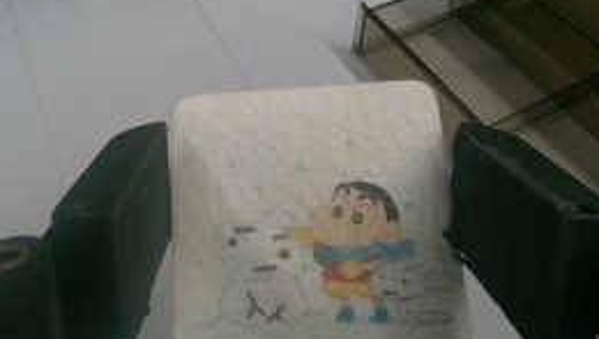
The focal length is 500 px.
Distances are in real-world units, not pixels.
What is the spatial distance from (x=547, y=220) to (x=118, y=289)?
0.192 ft

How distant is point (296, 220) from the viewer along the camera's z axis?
8.8 centimetres

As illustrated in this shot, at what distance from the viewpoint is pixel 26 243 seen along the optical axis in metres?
0.07

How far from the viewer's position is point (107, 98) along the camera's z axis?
22.3cm

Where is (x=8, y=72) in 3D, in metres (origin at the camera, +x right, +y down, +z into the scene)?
(-0.139, -0.046, 0.226)

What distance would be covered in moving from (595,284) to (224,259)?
2.13 inches

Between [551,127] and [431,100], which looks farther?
[551,127]

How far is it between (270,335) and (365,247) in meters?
0.02

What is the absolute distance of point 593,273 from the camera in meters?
0.07

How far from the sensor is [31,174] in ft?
0.65

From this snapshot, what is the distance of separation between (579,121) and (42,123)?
240 millimetres

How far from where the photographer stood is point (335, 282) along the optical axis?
8.6 centimetres

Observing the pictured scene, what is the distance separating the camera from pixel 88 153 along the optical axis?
20.6cm

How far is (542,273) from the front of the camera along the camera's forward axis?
7.1 centimetres

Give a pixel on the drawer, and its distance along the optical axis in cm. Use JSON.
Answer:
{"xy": [473, 49], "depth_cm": 25.6}

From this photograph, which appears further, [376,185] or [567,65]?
[567,65]

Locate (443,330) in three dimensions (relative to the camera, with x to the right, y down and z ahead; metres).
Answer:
(0.024, 0.027, 0.087)

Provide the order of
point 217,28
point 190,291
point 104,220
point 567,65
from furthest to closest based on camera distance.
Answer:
point 217,28
point 567,65
point 190,291
point 104,220
